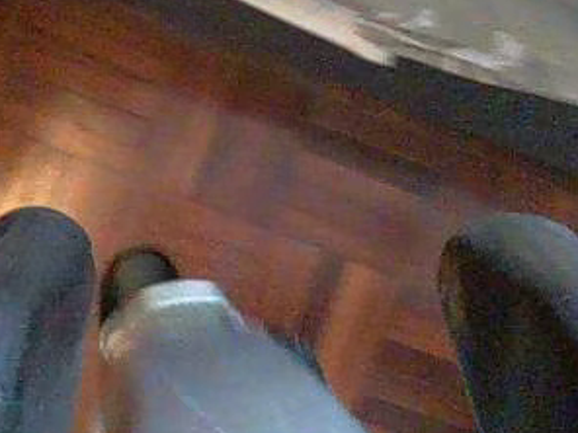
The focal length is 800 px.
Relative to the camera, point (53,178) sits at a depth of 63.0 cm.
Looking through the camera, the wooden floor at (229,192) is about 66.3 cm away.
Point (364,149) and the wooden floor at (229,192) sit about 12.2 cm from each other.
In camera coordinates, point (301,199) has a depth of 67.6 cm.
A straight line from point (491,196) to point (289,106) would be 19.5 cm long.
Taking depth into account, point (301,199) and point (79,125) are 19.6 cm apart.
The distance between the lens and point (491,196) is 71.1 cm.
